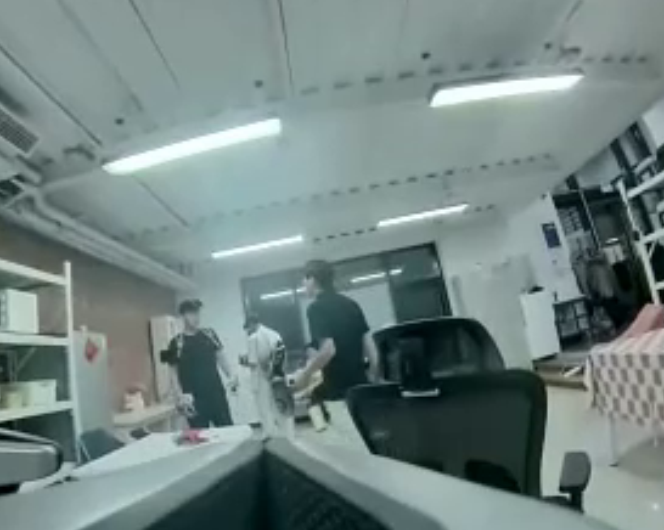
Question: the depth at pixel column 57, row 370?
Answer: About 201 cm

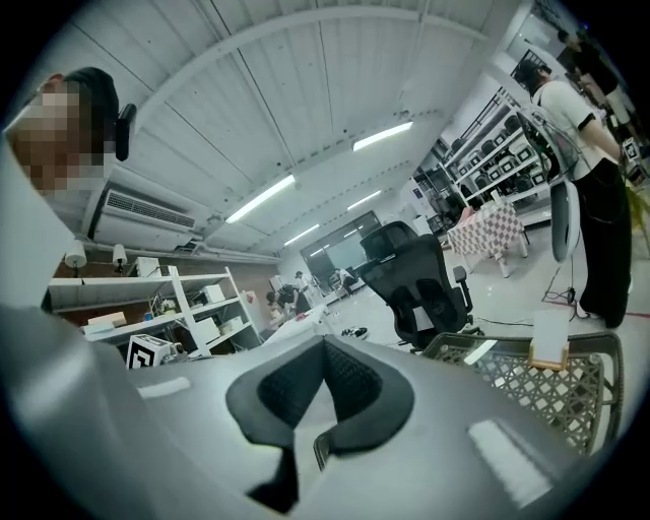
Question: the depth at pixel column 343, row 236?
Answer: About 508 cm

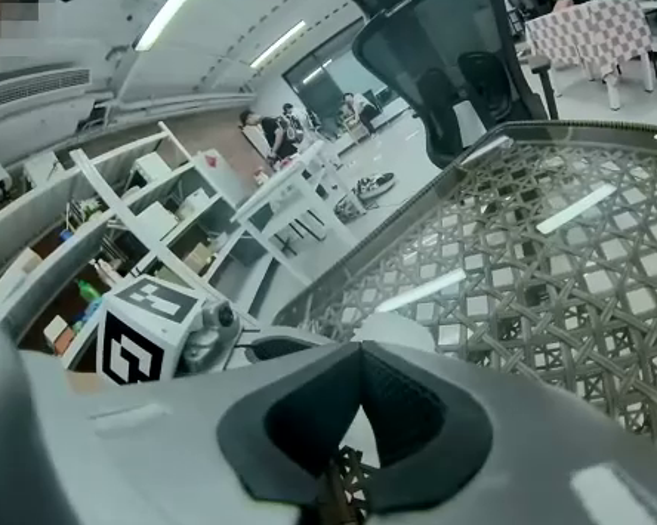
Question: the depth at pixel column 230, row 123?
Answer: About 402 cm

